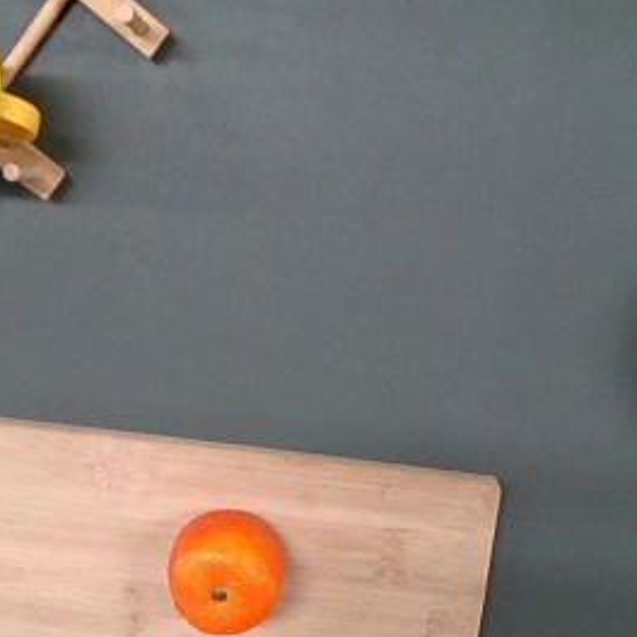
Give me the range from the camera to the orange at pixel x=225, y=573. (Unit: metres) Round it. 0.52 metres.
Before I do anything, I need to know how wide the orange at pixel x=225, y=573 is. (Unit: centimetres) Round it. 7 centimetres.
